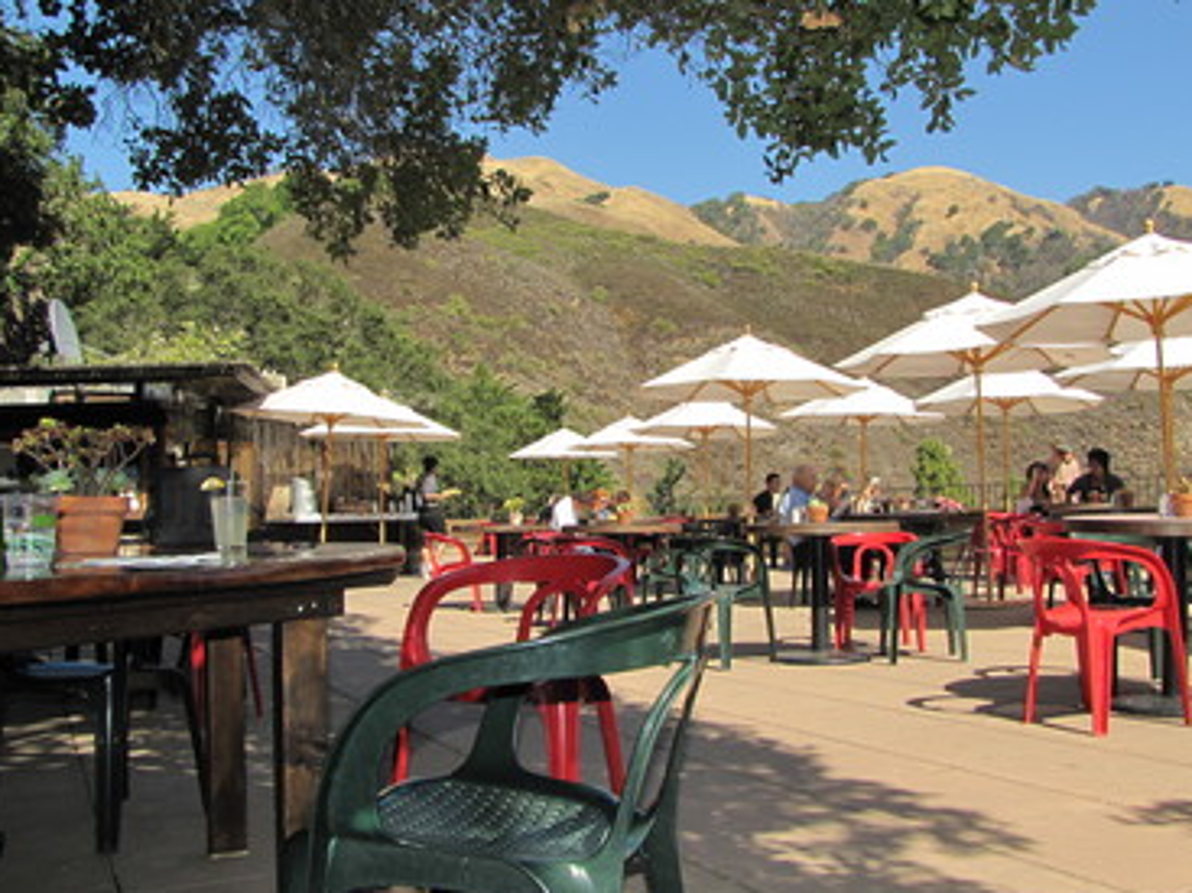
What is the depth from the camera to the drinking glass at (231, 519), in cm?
217.0
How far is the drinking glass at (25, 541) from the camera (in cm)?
188.0
